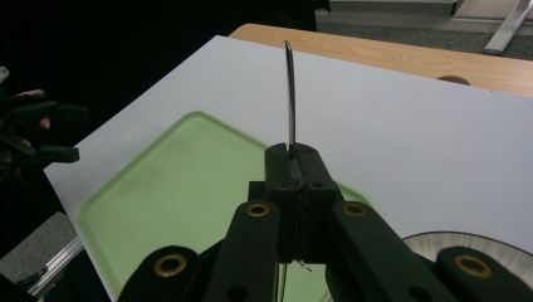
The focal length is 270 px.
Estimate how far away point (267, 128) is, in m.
0.436
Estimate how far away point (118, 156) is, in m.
0.505
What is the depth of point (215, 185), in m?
0.393
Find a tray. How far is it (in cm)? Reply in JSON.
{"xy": [165, 204], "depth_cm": 40.0}
